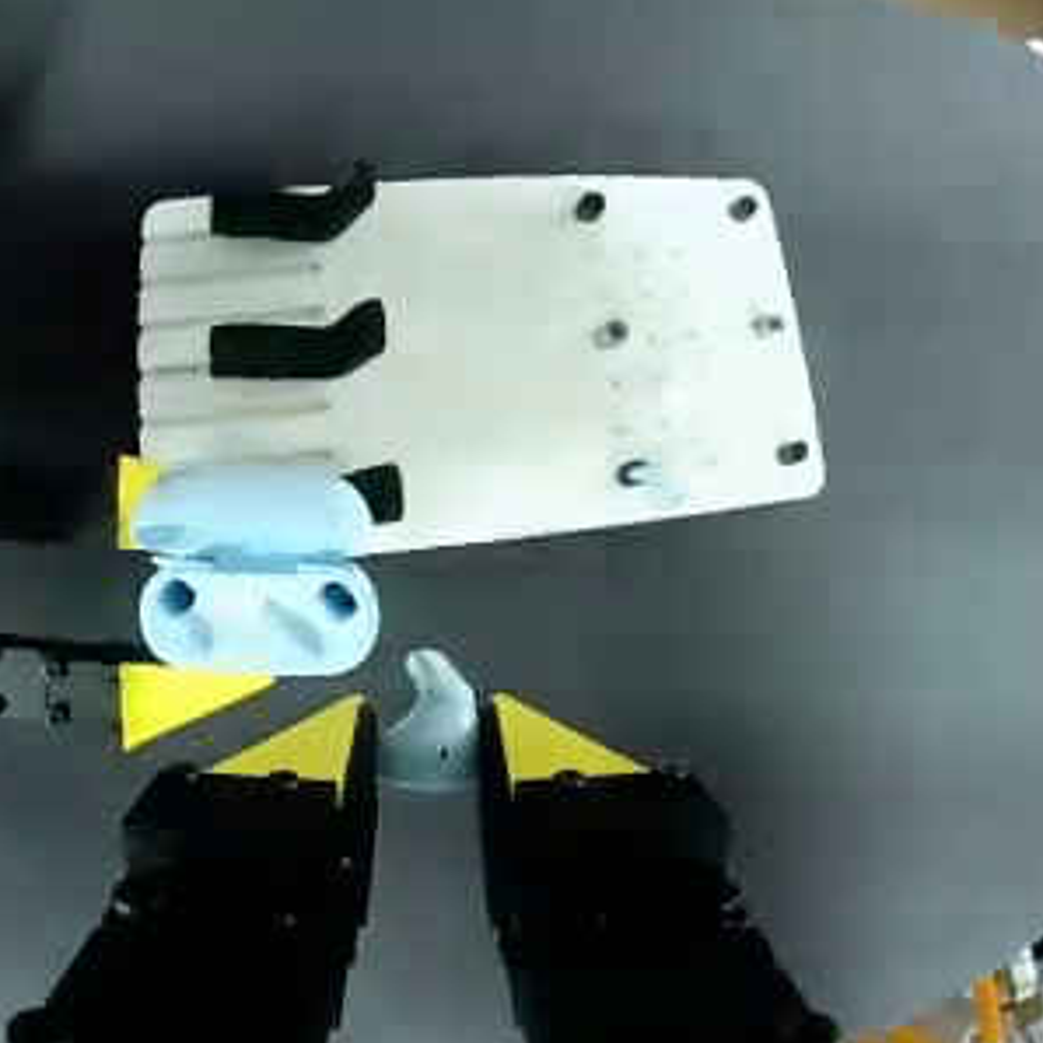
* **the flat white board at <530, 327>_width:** 15.9 centimetres
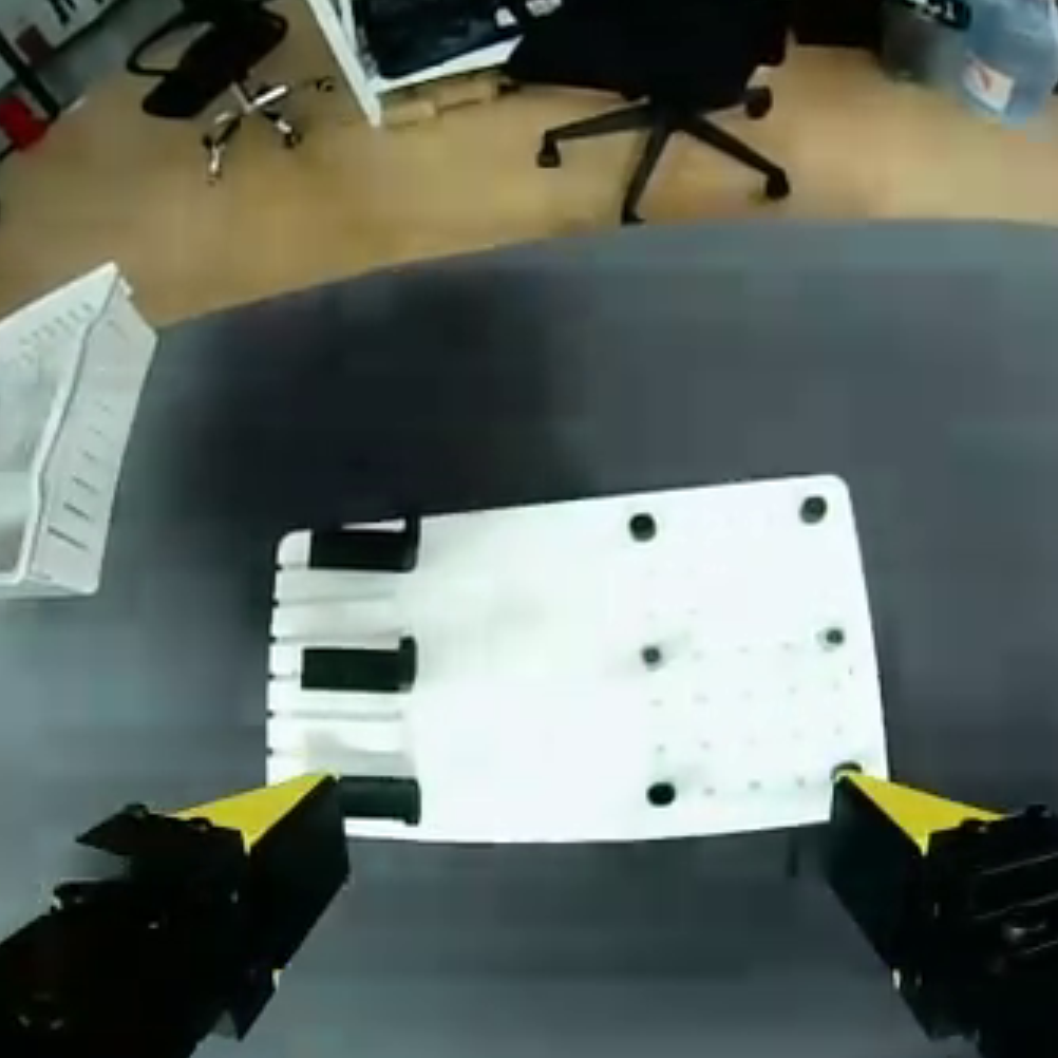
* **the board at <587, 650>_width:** 15.8 centimetres
